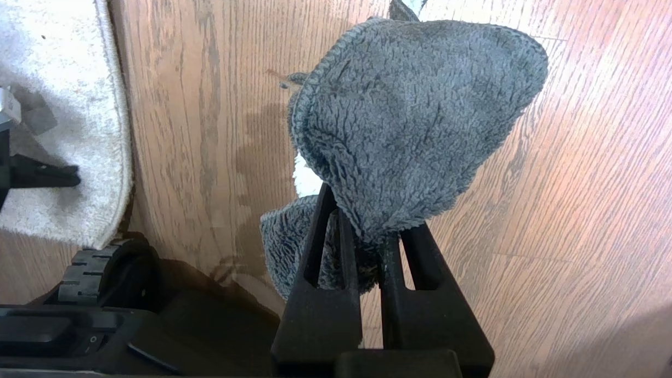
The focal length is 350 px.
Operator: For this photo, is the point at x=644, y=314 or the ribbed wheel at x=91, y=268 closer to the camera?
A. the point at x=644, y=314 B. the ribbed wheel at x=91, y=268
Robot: B
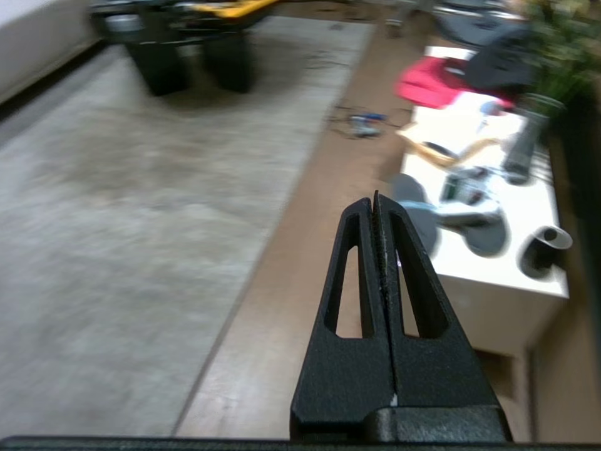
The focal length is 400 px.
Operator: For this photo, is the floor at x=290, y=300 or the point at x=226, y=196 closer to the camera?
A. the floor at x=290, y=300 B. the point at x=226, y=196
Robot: A
